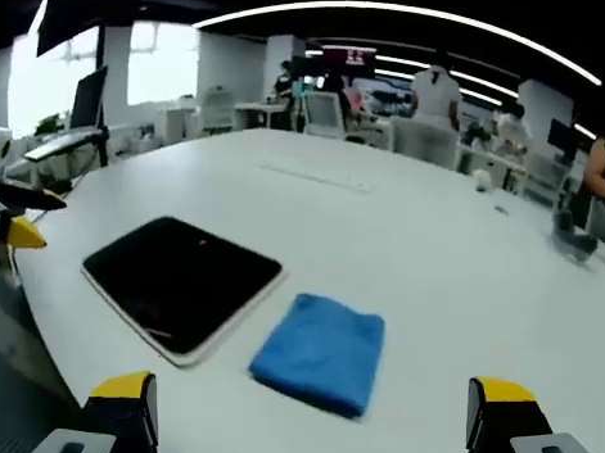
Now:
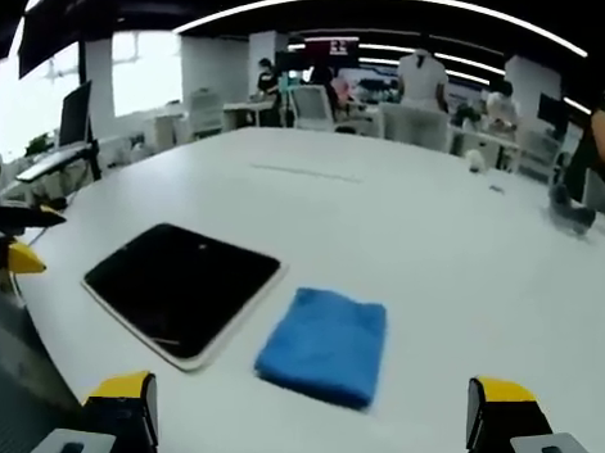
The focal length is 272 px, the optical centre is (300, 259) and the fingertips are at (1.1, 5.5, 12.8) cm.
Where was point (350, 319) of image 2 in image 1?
[349, 327]
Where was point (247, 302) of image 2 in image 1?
[246, 303]
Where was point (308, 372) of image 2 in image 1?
[304, 378]
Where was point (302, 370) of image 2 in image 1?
[298, 375]
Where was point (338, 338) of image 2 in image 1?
[335, 345]
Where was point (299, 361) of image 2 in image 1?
[296, 366]
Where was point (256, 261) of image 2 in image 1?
[257, 262]
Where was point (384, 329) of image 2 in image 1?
[382, 340]
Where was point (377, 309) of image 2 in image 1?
[375, 321]
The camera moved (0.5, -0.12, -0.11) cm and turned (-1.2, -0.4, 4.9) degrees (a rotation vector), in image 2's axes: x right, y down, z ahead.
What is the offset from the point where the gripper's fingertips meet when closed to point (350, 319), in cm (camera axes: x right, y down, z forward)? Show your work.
Same point in image 1: (349, 327)
Lens distortion: small
Without the rotation = (349, 327) rotated by (1.2, 0.4, -4.9) degrees = (356, 317)
Disparity in x = 356 - 350 = 6 px, too small to triangulate
Depth ≈ 22.5 cm
Right of the camera ≈ 4.2 cm
Down from the camera ≈ 5.1 cm
Offset = (right, down, depth) - fingertips = (4.2, 5.1, 22.5) - (1.1, 5.5, 12.8) = (3.1, -0.4, 9.7) cm
Is that point where the fingertips would close? no
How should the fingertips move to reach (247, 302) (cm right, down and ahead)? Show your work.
Same point in image 1: (246, 303)
Lens distortion: small
Without the rotation = (246, 303) rotated by (1.2, 0.4, -4.9) degrees = (252, 301)
Disparity in x = 252 - 247 = 5 px, too small to triangulate
Depth ≈ 25.0 cm
Right of the camera = (x - centre x) * depth / focal length = (247 - 300) * 25.0 / 272 = -4.9 cm
Down from the camera = (y - centre y) * depth / focal length = (302 - 259) * 25.0 / 272 = 4.0 cm
Offset = (right, down, depth) - fingertips = (-4.9, 4.0, 25.0) - (1.1, 5.5, 12.8) = (-6.0, -1.5, 12.2) cm
Is that point where the fingertips would close? no
